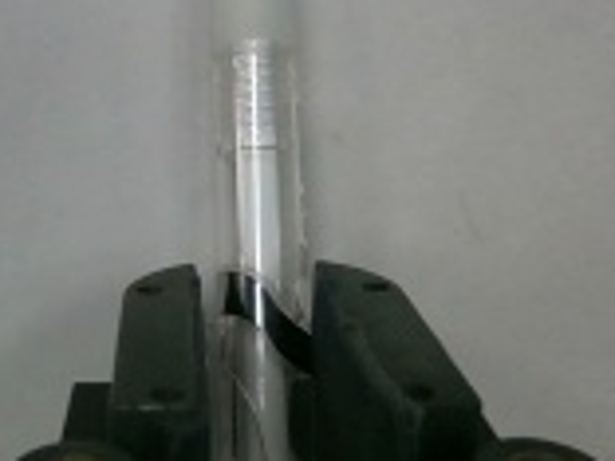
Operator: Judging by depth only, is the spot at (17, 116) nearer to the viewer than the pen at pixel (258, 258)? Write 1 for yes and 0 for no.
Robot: 0
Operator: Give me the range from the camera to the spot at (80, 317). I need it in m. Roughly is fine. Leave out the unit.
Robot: 0.11
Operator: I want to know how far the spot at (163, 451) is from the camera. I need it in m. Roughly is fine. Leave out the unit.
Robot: 0.07
